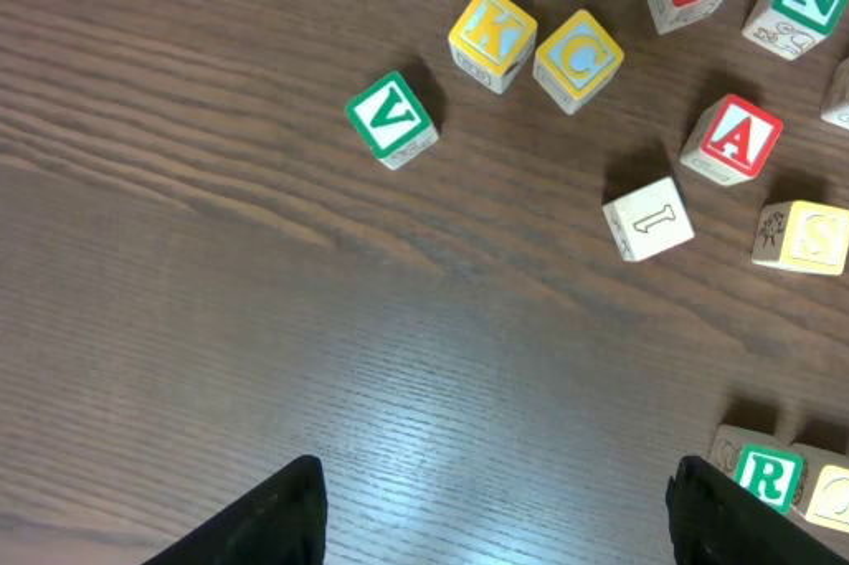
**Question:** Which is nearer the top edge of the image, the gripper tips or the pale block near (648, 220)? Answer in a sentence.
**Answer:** The pale block near (648, 220) is nearer the top of the image than the gripper tips.

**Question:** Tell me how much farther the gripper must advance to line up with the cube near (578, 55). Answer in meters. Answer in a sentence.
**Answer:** The axial distance from the jaws to the cube near (578, 55) is 0.19 meters.

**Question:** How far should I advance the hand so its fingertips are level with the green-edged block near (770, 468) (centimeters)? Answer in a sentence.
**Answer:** Ignoring sideways offset, the green-edged block near (770, 468) is ahead of the fingertips along the tool axis by 12 centimeters.

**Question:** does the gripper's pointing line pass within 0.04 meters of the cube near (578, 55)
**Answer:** no

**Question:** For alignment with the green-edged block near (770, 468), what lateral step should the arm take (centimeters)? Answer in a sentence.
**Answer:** The lateral move that lines the hand up with the green-edged block near (770, 468) is 13 centimeters right.

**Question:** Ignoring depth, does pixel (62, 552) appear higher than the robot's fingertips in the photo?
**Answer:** No.

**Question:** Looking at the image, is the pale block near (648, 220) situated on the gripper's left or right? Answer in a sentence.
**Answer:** From the hand's current position, the pale block near (648, 220) is to the right.

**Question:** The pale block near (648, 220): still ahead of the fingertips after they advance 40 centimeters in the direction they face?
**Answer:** no

